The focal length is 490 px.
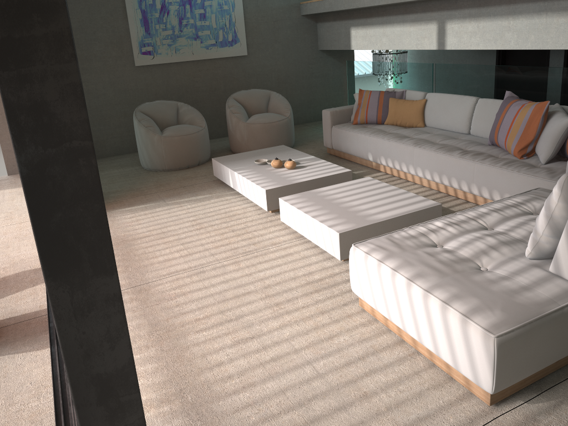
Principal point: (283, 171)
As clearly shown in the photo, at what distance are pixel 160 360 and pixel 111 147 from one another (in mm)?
5092

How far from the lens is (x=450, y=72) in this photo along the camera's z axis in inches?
251

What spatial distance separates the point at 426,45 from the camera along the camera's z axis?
5973 mm

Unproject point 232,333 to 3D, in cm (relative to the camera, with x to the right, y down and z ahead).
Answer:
(-28, 88, 267)

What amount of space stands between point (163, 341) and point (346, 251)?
1305 millimetres

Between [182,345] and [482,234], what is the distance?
1.72 metres

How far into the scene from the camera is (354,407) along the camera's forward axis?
2.09 meters

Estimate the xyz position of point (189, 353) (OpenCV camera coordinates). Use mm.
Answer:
(-488, 937, 2528)

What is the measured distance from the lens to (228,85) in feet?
25.1

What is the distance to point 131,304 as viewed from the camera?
3.04 m

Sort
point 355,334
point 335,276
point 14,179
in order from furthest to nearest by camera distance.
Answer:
point 14,179 → point 335,276 → point 355,334

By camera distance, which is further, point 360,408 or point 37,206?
point 360,408

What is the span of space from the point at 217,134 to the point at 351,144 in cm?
278

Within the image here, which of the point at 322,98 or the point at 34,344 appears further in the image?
the point at 322,98

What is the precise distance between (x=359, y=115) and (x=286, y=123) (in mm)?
1098

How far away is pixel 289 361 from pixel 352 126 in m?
3.80

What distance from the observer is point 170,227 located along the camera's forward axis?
4.25 meters

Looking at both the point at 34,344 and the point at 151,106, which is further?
the point at 151,106

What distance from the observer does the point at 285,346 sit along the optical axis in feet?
8.28

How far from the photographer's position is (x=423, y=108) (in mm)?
5533

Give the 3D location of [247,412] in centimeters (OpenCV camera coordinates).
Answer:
(-16, 103, 210)

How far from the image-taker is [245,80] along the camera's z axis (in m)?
7.75

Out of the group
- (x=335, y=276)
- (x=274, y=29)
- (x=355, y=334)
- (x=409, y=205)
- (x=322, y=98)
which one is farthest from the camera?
(x=322, y=98)
